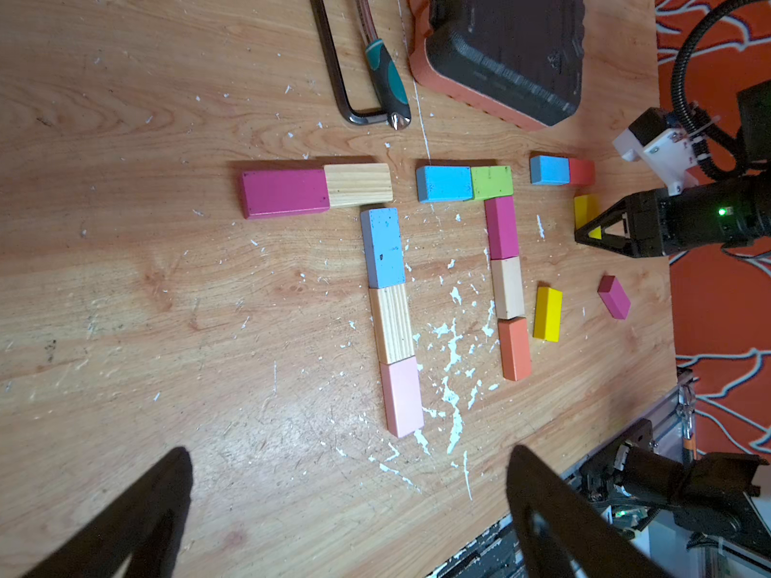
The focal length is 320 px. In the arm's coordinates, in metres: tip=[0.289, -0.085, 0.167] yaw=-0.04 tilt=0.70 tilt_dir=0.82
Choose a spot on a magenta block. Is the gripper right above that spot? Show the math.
Magenta block: pixel (278, 193)
Where the gripper would land: (244, 365)
Offset right in the picture: about 0.018 m
Offset up in the picture: about 0.111 m
Picture right, in the arm's axes = (cos(yaw), sin(yaw)) = (cos(-0.04), sin(-0.04)) = (0.999, -0.040)
Picture up, in the arm's axes = (-sin(yaw), cos(yaw)) = (0.040, 0.999)
Move = offset right * picture right + offset up * picture up = 0.018 * (0.999, -0.040) + 0.111 * (0.040, 0.999) = (0.022, 0.110) m
Target = tip + move = (0.289, -0.085) + (0.022, 0.110) = (0.311, 0.025) m
Distance to move = sqrt(0.022^2 + 0.110^2) = 0.112 m
Lined up (within 0.02 m)? 0.112 >= 0.02, so no
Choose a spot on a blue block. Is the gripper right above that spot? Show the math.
Blue block: pixel (378, 219)
Where the gripper would land: (244, 365)
Offset right in the picture: about 0.100 m
Offset up in the picture: about 0.103 m
Picture right, in the arm's axes = (cos(yaw), sin(yaw)) = (cos(-0.04), sin(-0.04)) = (0.999, -0.040)
Picture up, in the arm's axes = (-sin(yaw), cos(yaw)) = (0.040, 0.999)
Move = offset right * picture right + offset up * picture up = 0.100 * (0.999, -0.040) + 0.103 * (0.040, 0.999) = (0.104, 0.099) m
Target = tip + move = (0.289, -0.085) + (0.104, 0.099) = (0.393, 0.014) m
Distance to move = sqrt(0.104^2 + 0.099^2) = 0.144 m
Lined up (within 0.02 m)? 0.144 >= 0.02, so no
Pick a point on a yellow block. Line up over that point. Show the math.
Yellow block: pixel (548, 318)
Where the gripper would land: (244, 365)
Offset right in the picture: about 0.336 m
Offset up in the picture: about 0.020 m
Picture right, in the arm's axes = (cos(yaw), sin(yaw)) = (cos(-0.04), sin(-0.04)) = (0.999, -0.040)
Picture up, in the arm's axes = (-sin(yaw), cos(yaw)) = (0.040, 0.999)
Move = offset right * picture right + offset up * picture up = 0.336 * (0.999, -0.040) + 0.020 * (0.040, 0.999) = (0.336, 0.007) m
Target = tip + move = (0.289, -0.085) + (0.336, 0.007) = (0.625, -0.078) m
Distance to move = sqrt(0.336^2 + 0.007^2) = 0.336 m
Lined up before the move (within 0.02 m)? 0.336 >= 0.02, so no
